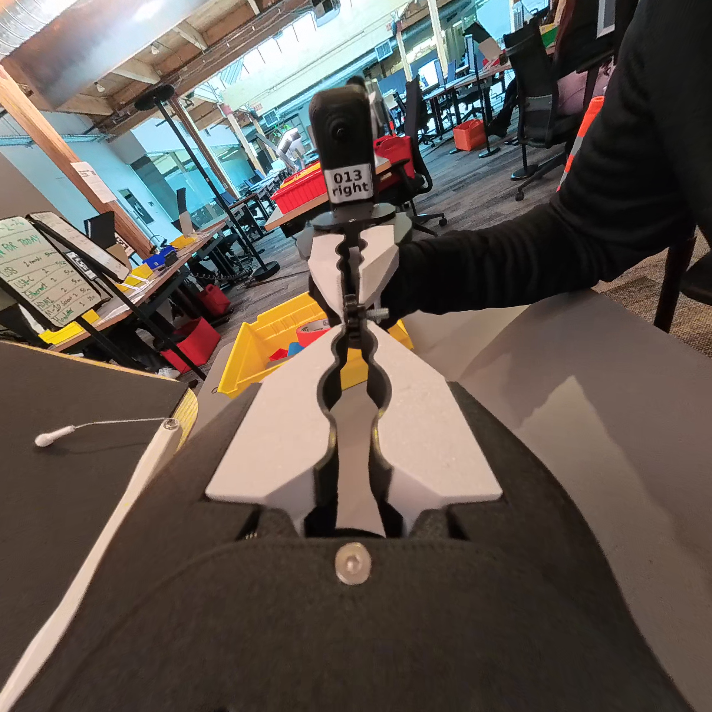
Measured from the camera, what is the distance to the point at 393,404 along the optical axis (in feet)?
0.283

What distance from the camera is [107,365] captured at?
1.064 ft

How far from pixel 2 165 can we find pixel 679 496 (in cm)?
771.5

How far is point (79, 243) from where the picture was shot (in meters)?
1.165

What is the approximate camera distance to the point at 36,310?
916 millimetres

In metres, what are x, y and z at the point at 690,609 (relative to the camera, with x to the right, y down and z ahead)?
(0.214, 0.162, 0.191)

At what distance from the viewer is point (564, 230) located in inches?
13.76

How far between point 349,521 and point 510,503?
1.004ft

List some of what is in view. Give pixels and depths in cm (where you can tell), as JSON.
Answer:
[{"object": "grey table", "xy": [577, 385], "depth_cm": 33.0}, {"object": "threaded silver screw", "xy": [379, 313], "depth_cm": 15.5}, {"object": "yellow bin", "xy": [246, 369]}]

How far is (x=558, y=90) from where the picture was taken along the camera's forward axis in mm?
1966

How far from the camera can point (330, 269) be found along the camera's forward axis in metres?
0.185

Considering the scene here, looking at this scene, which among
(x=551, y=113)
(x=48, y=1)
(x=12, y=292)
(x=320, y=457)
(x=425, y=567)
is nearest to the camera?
(x=425, y=567)

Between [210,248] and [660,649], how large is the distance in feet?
12.674

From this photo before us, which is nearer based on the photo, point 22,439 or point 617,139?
point 22,439

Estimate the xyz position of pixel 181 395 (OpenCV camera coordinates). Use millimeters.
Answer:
(-191, 43, 327)

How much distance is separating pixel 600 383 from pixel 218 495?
38.9 centimetres

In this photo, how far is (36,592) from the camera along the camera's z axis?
183 millimetres
